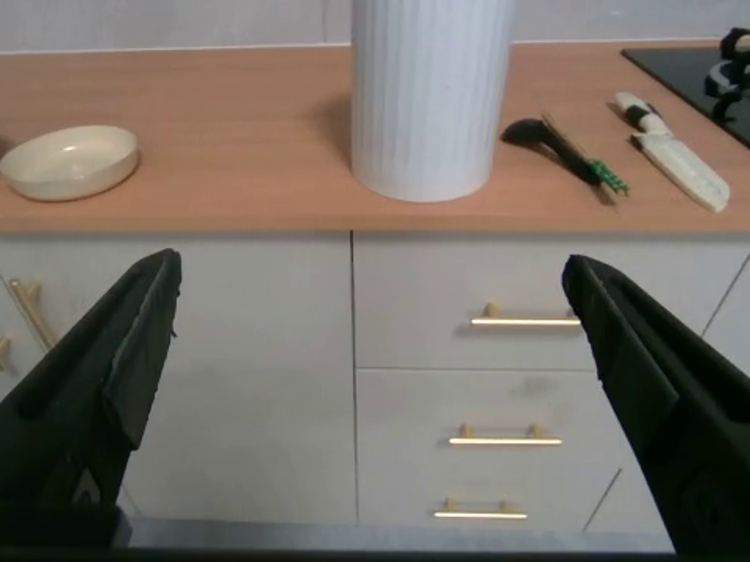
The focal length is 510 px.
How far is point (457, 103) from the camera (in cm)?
40.2
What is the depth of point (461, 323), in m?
0.546
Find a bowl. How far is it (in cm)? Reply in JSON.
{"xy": [78, 161], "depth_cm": 54.0}
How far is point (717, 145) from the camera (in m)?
0.539
